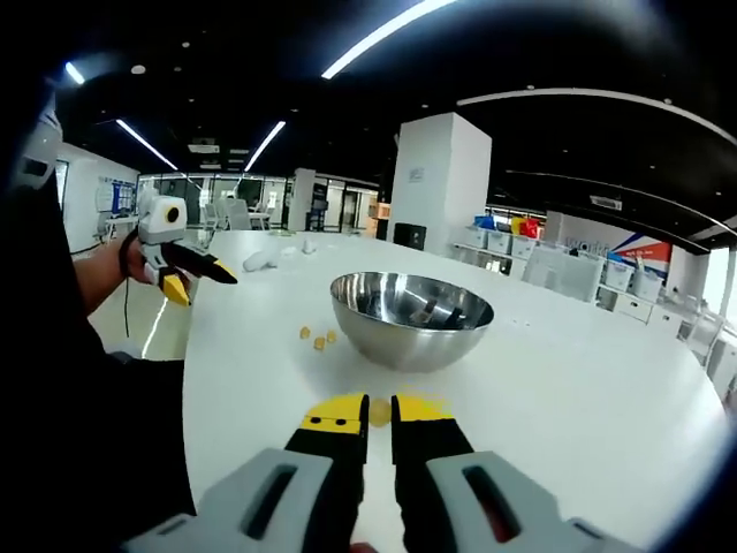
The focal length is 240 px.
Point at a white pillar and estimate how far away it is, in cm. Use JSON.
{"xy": [443, 160], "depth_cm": 285.4}
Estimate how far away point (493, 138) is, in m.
3.448
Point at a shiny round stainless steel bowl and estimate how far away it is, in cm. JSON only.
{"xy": [389, 331], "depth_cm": 20.8}
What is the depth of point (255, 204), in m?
6.056
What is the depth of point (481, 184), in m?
3.305
